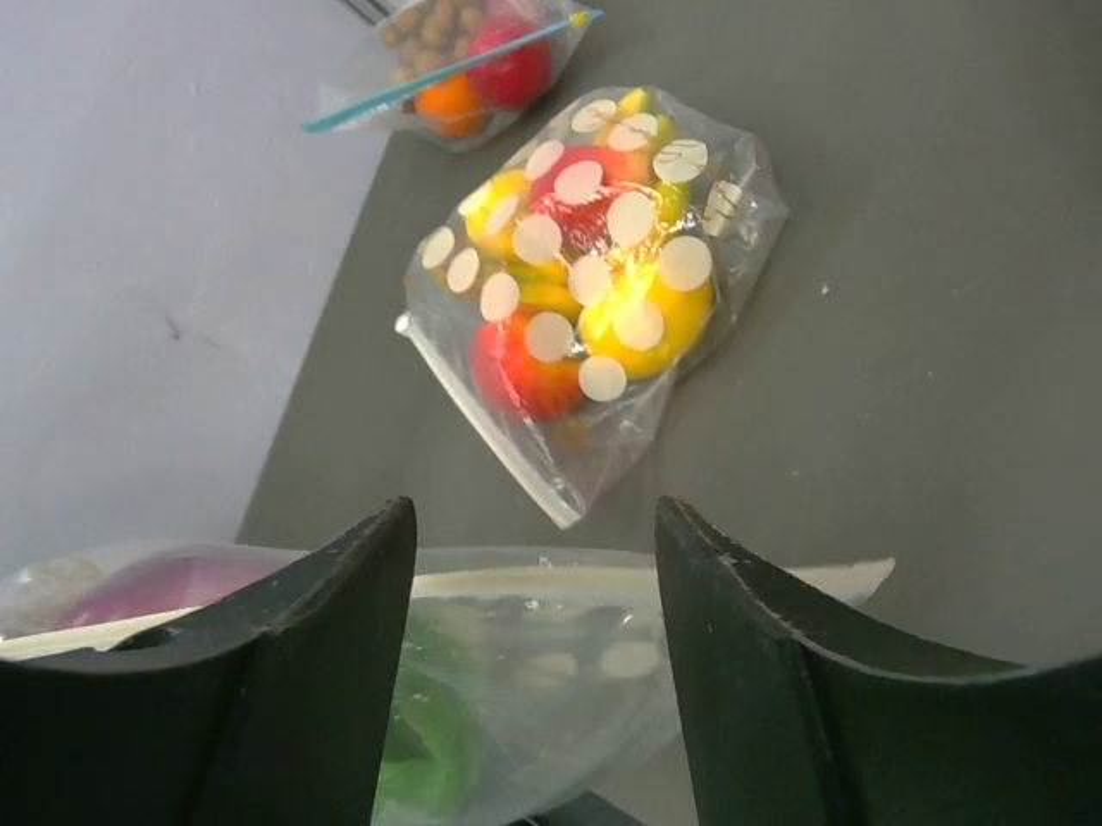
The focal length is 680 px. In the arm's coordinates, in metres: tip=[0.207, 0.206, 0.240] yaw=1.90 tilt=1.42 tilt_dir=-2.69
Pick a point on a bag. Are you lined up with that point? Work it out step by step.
Bag: pixel (598, 265)
Where the gripper would land if lowered straight down: (863, 651)
Error right in the picture ≈ -0.076 m
Error up in the picture ≈ 0.211 m
Picture right, in the arm's axes = (cos(yaw), sin(yaw)) = (cos(1.90), sin(1.90)) = (-0.323, 0.946)
Picture up, in the arm's axes = (-sin(yaw), cos(yaw)) = (-0.946, -0.323)
Move = error right × picture right + error up × picture up = -0.076 × (-0.323, 0.946) + 0.211 × (-0.946, -0.323) = (-0.175, -0.140) m
Target = tip + move = (0.207, 0.206) + (-0.175, -0.140) = (0.032, 0.066) m
Distance to move = √((-0.175)² + (-0.140)²) = 0.224 m
Lined up (within 0.02 m)? 0.224 ≥ 0.02, so no
